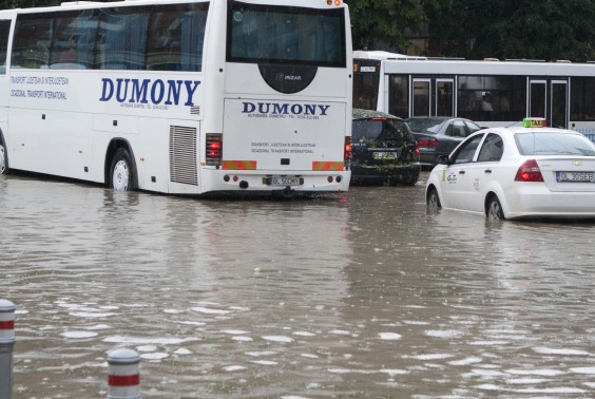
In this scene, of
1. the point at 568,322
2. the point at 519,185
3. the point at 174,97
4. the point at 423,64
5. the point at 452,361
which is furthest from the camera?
the point at 423,64

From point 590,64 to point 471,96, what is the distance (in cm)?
480

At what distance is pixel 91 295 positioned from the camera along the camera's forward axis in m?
13.0

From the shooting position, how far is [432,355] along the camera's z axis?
10.2 meters

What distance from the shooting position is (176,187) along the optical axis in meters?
25.3

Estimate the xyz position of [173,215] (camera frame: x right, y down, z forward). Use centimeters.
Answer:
(-178, 23, 2205)

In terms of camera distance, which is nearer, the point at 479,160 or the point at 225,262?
the point at 225,262

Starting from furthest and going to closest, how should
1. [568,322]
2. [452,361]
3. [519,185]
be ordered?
[519,185] > [568,322] > [452,361]

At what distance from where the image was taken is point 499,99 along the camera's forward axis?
1652 inches

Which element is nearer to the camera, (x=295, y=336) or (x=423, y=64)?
(x=295, y=336)

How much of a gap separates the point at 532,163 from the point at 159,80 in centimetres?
735

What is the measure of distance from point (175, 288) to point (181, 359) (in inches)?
147

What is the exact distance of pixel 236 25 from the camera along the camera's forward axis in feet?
80.9

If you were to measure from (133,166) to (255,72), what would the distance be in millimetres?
3176

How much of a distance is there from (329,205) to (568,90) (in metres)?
20.0

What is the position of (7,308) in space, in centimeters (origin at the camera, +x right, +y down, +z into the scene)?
(-132, 50, 699)

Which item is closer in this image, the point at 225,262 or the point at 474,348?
the point at 474,348

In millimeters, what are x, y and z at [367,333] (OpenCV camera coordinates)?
(507, 965, 11105)

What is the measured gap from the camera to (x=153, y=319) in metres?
11.6

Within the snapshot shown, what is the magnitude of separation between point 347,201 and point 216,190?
8.60 ft

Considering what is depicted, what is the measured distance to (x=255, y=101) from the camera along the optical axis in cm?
2482

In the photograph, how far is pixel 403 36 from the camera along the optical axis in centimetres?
4819

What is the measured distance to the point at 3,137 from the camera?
31729 millimetres
